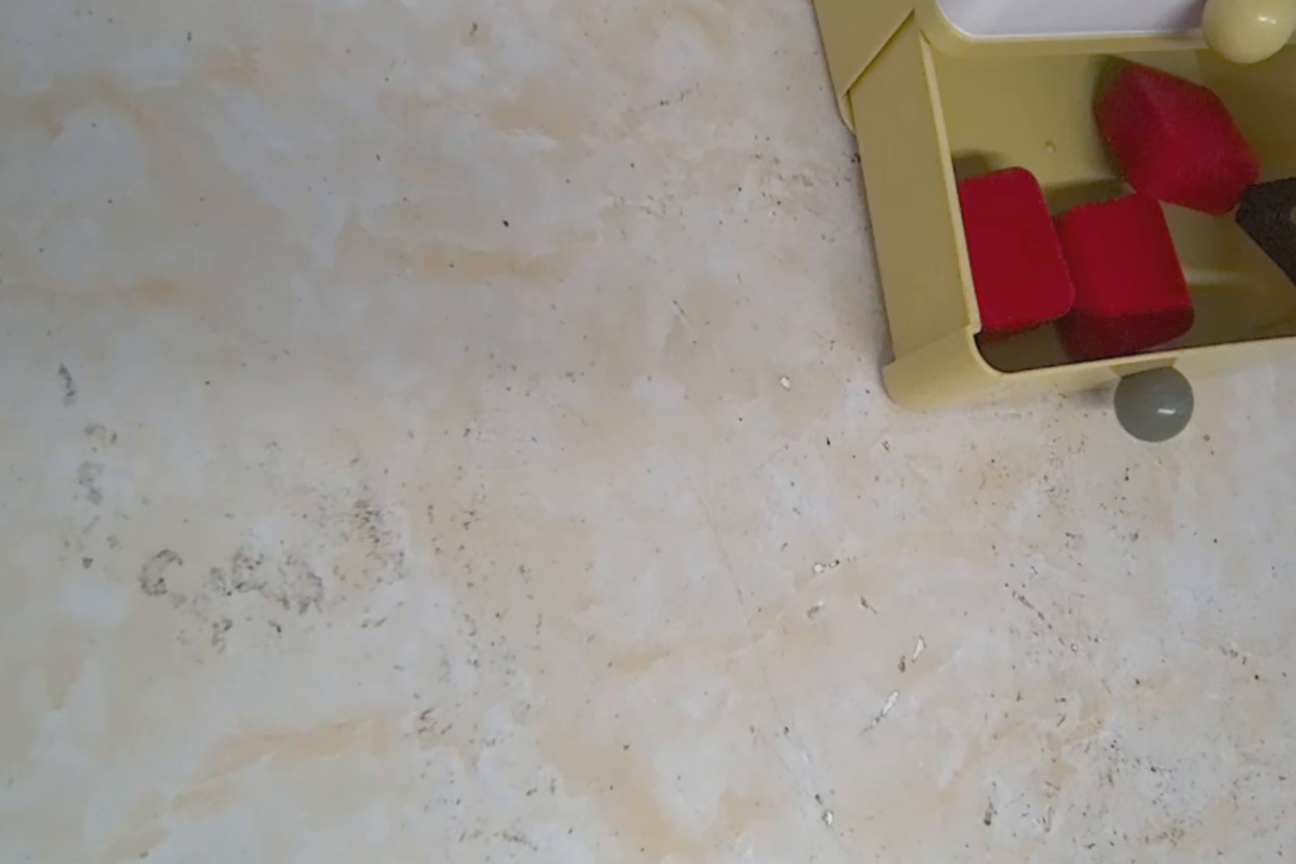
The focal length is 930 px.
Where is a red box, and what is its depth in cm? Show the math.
Pixel: (1167, 128)
Edges: (1157, 199), (1196, 84)
Size in the image = √((1196 − 1157)² + (199 − 84)²) = 121 px
True size ≈ 4.7 cm
Distance = focal length × true size / size in the image = 930 × 4.7 / 121 = 36.1 cm
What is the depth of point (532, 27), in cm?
32.9
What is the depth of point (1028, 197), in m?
0.346
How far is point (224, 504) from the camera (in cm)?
26.8
